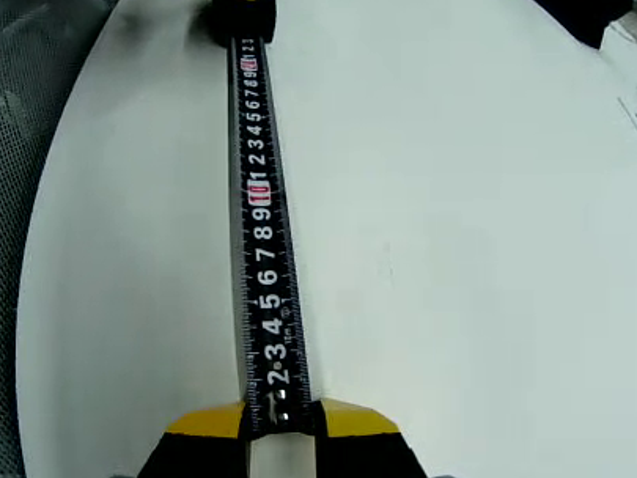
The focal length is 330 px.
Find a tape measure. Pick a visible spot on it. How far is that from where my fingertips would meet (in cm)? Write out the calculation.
Where the fingertips would meet: pixel (282, 399), depth ≈ 12.5 cm
Tape measure: pixel (268, 307), depth ≈ 13.0 cm
Forward = object depth − fingertip depth = 13.0 − 12.5 = 0.5 cm
Right of the fingertips ≈ -0.6 cm
Down from the fingertips ≈ -3.8 cm
Straight-line distance = √(forward² + right² + down²) = √(0.5² + (-0.6)² + (-3.8)²) = 3.9 cm
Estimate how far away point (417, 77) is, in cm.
19.2
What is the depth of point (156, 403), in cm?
12.7
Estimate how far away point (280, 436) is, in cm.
12.0
